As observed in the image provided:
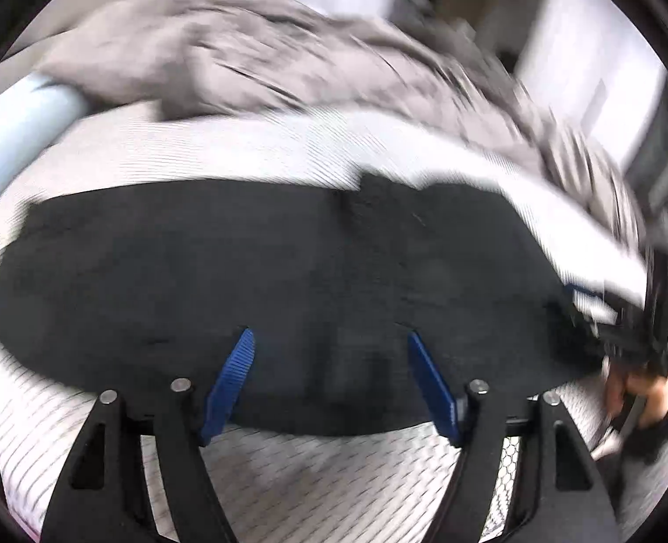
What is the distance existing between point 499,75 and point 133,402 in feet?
3.349

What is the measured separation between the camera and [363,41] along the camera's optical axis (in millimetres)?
528

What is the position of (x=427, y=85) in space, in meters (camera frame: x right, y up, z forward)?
(0.254, 0.496, 0.577)

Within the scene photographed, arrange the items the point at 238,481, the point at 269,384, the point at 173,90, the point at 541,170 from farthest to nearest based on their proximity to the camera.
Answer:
the point at 541,170, the point at 173,90, the point at 269,384, the point at 238,481

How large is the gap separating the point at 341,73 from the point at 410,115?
7.89 inches

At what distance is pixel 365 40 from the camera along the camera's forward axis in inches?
20.71

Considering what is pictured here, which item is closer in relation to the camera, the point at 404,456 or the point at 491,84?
the point at 404,456

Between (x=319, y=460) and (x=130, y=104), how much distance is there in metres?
0.704

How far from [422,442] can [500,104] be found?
855mm

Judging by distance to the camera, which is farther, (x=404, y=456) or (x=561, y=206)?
(x=561, y=206)

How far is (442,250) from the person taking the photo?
0.858 ft

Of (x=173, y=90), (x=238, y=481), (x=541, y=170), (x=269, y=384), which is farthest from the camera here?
(x=541, y=170)

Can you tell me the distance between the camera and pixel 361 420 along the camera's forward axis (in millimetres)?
155

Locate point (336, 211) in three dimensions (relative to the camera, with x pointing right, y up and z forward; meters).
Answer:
(0.002, 0.061, 0.271)

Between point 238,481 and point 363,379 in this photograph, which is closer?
point 238,481

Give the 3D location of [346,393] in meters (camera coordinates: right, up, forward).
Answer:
(0.008, -0.078, 0.163)

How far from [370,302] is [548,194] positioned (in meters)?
0.723

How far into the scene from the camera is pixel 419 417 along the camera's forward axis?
15.9cm

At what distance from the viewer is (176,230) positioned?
8.81 inches

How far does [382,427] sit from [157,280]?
0.200 metres

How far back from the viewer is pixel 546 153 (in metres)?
0.546

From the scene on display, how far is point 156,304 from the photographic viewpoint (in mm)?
175

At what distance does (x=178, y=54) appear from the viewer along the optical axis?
1.244 ft
